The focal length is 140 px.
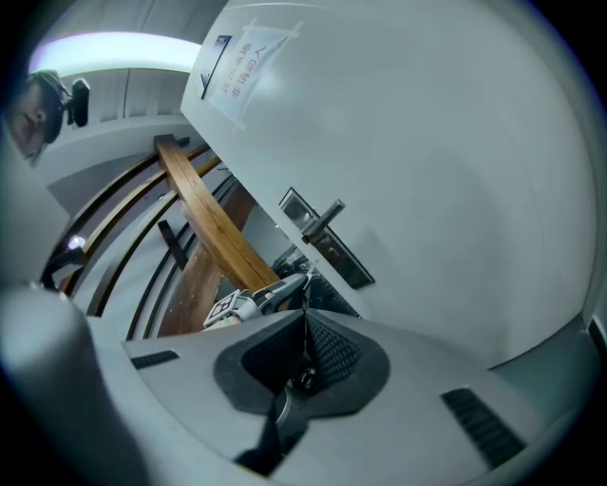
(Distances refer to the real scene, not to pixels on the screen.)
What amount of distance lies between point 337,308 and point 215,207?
117.0cm

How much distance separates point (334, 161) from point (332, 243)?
0.674ft

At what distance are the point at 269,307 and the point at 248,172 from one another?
418 millimetres

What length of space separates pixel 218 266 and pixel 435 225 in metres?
0.89

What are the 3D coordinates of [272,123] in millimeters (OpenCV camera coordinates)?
(-85, -323, 317)

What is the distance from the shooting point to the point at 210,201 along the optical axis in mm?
710

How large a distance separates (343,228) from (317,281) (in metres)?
0.87

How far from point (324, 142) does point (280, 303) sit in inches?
13.87

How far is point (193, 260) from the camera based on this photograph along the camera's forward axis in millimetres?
653

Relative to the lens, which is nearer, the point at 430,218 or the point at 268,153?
the point at 430,218

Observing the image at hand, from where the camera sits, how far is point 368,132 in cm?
23.3

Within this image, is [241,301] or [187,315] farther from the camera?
[187,315]

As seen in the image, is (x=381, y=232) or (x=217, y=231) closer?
(x=381, y=232)

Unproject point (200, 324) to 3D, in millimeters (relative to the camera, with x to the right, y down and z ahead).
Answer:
(-468, 374, 523)

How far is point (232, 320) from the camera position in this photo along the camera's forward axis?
7.78 inches

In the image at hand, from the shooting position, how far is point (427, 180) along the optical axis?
21.5 cm

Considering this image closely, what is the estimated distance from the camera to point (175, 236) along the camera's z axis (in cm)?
172.7

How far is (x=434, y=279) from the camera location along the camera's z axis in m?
0.28

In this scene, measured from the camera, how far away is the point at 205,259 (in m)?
0.70

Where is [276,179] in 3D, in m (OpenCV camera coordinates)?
(-0.077, -0.184, 0.391)

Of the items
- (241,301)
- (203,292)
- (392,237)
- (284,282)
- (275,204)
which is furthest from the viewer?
(203,292)

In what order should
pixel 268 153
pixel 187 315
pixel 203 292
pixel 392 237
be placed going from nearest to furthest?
1. pixel 392 237
2. pixel 268 153
3. pixel 187 315
4. pixel 203 292

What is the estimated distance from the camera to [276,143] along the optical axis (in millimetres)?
339
